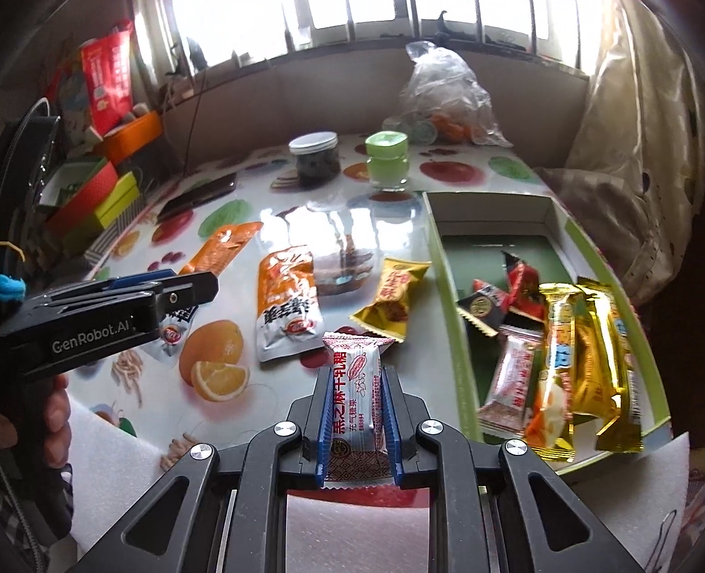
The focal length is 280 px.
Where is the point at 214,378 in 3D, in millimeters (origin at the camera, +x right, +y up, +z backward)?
(-105, -68, -183)

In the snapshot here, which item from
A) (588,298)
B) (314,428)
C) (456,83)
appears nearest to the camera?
(314,428)

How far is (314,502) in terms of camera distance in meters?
0.115

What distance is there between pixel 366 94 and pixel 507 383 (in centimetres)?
60.4

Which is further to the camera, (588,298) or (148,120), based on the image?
(148,120)

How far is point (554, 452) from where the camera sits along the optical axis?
9.9 centimetres

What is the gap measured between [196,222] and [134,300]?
33.8 centimetres

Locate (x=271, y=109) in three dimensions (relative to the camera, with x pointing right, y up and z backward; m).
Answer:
(-0.188, 0.417, -0.535)

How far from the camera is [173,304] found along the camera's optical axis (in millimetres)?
119

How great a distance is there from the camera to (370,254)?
0.822 feet

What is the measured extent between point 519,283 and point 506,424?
0.335ft

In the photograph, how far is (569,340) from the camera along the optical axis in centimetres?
13.4

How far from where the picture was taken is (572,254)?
203 millimetres

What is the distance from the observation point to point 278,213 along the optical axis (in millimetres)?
330

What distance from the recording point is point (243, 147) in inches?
23.16

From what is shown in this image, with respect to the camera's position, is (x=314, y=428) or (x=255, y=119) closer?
(x=314, y=428)

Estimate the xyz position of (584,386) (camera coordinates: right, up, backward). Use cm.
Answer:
(14.3, -5.9, -11.7)

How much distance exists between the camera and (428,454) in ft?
0.220

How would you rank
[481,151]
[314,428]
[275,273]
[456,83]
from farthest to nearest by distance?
[481,151] > [456,83] > [275,273] > [314,428]

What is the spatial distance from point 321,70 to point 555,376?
660mm

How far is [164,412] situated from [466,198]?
0.327m

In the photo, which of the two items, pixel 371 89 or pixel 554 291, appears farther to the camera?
pixel 371 89

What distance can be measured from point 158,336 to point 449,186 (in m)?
0.345
